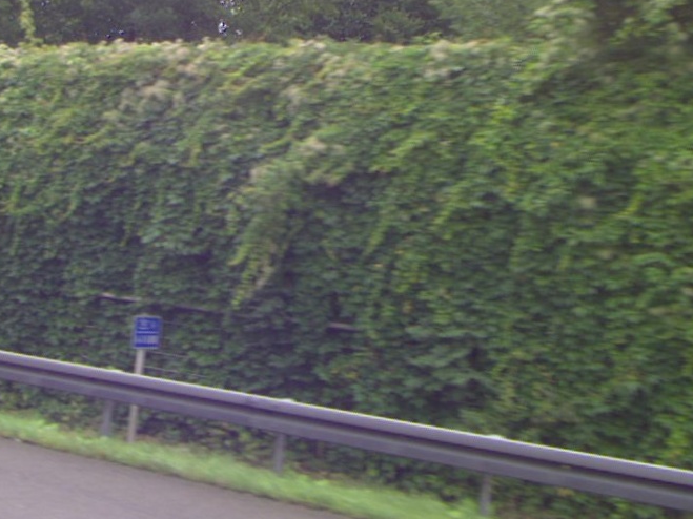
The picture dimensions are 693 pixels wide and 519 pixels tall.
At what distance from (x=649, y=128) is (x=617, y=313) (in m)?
1.69

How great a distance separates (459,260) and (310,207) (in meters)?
1.64

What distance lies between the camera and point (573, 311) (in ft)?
34.6

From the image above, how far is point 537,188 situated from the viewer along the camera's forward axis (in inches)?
421

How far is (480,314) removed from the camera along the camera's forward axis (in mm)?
10987

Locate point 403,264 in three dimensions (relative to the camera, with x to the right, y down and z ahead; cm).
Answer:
(56, 5, 1108)

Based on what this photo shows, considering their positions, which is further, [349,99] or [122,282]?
[122,282]

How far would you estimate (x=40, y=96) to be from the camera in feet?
43.3

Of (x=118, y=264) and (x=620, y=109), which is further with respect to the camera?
(x=118, y=264)

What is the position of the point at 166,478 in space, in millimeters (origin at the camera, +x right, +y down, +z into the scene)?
(-1602, 1883, 9065)

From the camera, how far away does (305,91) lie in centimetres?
1180

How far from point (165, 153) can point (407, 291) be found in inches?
133

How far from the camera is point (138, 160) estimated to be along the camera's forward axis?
40.9ft

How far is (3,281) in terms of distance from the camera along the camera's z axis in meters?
13.1

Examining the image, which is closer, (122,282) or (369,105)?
(369,105)

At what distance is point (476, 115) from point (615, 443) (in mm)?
3437

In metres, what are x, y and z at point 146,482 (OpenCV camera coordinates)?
(-1.72, 1.85, 8.76)

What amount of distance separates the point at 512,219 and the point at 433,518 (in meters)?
3.36

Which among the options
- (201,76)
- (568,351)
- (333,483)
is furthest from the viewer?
(201,76)

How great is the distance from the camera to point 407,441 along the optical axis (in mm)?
9218

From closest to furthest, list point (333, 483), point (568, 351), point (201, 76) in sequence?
point (333, 483) → point (568, 351) → point (201, 76)

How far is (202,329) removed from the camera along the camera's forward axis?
40.6 ft

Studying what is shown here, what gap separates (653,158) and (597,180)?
51 centimetres
